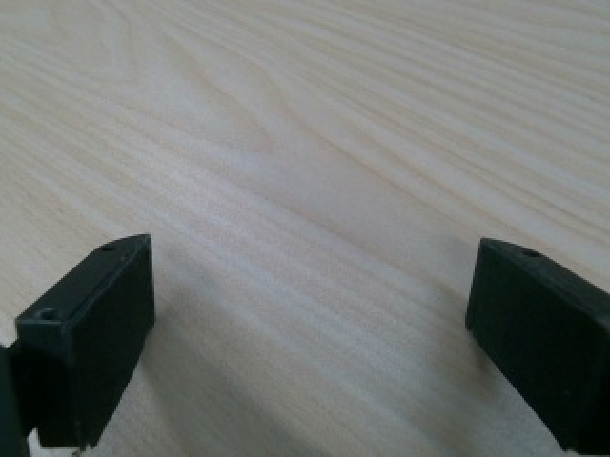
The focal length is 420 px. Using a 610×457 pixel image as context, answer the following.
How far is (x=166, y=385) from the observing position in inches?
3.66

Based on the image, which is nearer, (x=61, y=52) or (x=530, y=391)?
(x=530, y=391)

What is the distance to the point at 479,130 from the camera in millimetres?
139

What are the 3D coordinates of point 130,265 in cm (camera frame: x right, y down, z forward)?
(-3.2, 0.7, 7.4)

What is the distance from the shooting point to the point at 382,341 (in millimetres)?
102

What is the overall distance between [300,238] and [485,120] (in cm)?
7.6

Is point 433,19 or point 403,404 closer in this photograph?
point 403,404

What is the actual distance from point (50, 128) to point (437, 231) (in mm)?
124

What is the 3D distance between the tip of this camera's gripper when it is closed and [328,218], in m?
0.01

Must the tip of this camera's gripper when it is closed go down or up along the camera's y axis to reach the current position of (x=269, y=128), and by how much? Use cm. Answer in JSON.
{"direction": "up", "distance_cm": 3.9}

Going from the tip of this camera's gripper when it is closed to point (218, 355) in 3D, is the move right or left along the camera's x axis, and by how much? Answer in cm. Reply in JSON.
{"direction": "left", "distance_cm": 2.0}

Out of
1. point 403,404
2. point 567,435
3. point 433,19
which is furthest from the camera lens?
point 433,19

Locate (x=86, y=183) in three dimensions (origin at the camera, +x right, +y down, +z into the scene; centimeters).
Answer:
(-6.5, -1.3, 11.8)

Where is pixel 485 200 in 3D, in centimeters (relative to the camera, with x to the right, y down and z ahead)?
(5.2, -0.8, 12.5)

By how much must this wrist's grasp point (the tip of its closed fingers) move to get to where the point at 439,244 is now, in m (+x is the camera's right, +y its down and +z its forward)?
(0.037, -0.002, 0.004)

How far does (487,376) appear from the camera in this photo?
10.0cm

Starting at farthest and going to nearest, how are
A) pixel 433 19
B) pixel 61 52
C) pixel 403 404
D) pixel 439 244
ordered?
pixel 433 19 > pixel 61 52 > pixel 439 244 > pixel 403 404

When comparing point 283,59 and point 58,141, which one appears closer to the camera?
point 58,141

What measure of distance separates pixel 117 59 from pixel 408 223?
0.12 metres

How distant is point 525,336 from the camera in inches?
3.02

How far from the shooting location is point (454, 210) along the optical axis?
0.12 meters

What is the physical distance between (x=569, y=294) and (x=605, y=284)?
5.8cm

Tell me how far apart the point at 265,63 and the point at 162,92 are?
1.50 inches

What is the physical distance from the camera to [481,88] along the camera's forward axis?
0.488 ft

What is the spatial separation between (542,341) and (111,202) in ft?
0.35

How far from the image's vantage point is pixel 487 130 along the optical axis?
0.14 metres

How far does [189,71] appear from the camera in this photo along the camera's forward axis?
5.67 inches
